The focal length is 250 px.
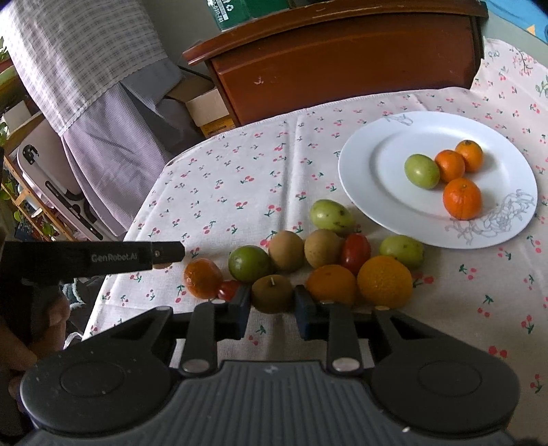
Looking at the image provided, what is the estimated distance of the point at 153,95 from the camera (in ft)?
1.573

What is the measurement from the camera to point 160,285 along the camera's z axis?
0.229 metres

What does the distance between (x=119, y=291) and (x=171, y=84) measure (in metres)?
0.539

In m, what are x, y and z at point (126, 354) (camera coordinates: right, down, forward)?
(-0.039, 0.033, 0.055)

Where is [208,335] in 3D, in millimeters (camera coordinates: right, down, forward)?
(-19, 32, 72)

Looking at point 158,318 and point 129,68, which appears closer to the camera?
point 158,318

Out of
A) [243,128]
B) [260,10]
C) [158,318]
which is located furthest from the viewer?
[243,128]

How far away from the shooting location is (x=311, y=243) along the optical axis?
0.177 metres

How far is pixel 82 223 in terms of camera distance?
0.667 m

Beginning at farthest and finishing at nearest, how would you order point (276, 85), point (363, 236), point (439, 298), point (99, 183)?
point (99, 183) → point (276, 85) → point (363, 236) → point (439, 298)

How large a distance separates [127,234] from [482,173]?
42.9cm

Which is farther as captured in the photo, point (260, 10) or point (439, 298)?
point (260, 10)

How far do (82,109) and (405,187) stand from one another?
0.640 m

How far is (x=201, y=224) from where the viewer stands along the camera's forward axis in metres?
0.272

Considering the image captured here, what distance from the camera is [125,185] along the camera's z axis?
56.9cm

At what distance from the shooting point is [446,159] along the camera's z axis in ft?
0.566

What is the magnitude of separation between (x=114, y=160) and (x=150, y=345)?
0.612m

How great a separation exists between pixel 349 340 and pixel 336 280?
8.0cm

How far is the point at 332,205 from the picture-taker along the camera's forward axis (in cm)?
19.0

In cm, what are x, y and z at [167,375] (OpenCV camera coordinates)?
(-2.4, 3.4, 5.0)

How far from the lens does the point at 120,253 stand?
0.118m

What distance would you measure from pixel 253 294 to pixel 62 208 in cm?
78.9

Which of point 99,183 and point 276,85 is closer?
point 276,85
